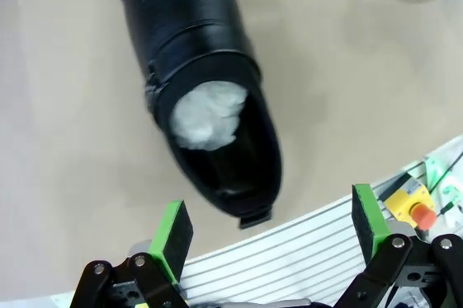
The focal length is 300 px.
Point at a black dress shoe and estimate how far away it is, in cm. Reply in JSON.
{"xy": [190, 39], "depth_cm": 17.1}
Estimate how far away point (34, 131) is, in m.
0.234
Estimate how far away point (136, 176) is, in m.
0.270
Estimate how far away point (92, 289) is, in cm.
7.8
